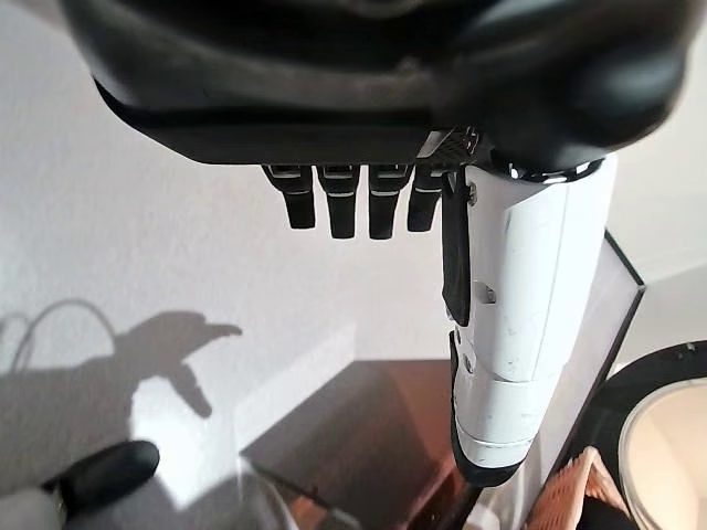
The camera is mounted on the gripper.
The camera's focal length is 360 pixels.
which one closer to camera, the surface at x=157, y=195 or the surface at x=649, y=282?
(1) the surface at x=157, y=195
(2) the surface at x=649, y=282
(1) the surface at x=157, y=195
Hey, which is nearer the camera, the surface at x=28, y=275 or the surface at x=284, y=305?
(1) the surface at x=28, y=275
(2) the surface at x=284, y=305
(1) the surface at x=28, y=275
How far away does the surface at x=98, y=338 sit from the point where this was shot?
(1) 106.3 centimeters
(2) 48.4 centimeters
(2) 48.4 centimeters
